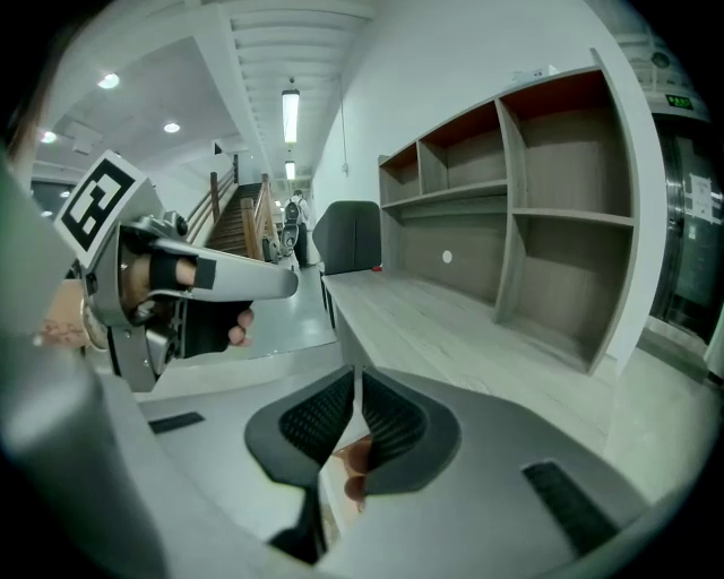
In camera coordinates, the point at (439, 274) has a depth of 0.674 metres.
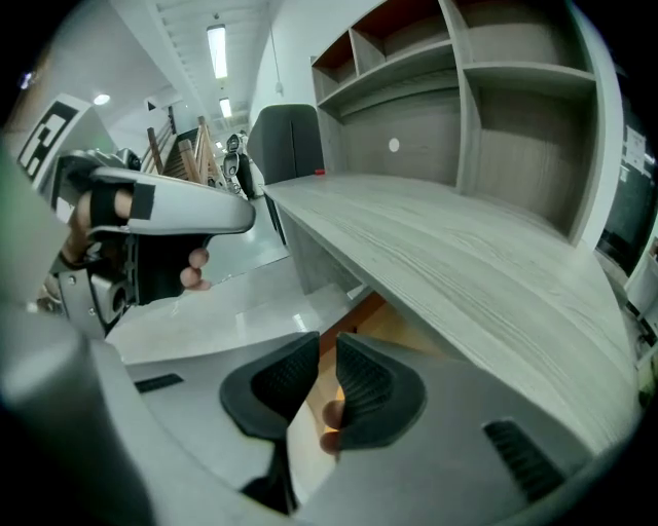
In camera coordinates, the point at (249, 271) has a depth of 0.849 metres.
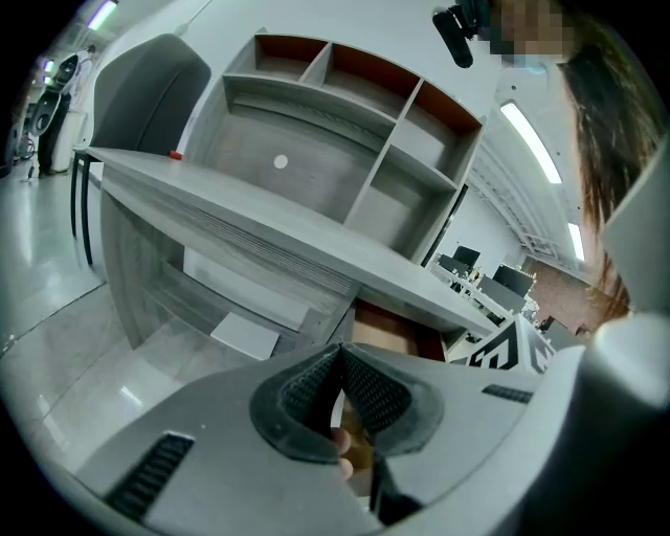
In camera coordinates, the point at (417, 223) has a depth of 0.527 metres.
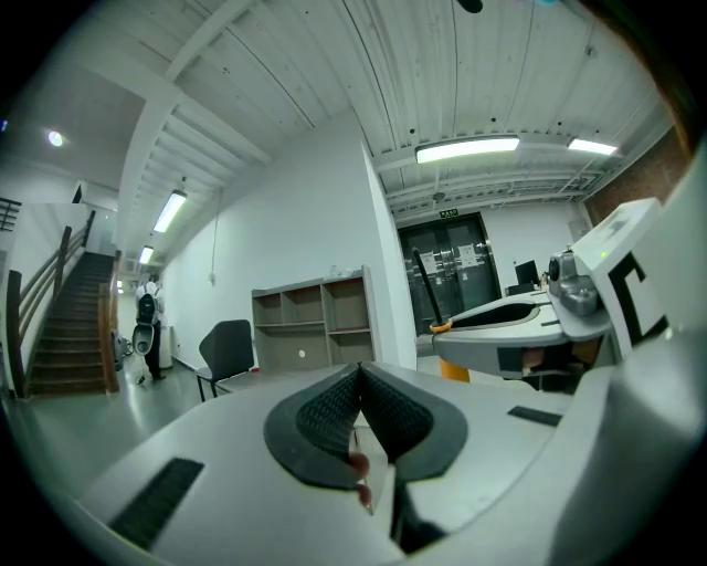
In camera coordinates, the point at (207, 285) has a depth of 1.612 metres.
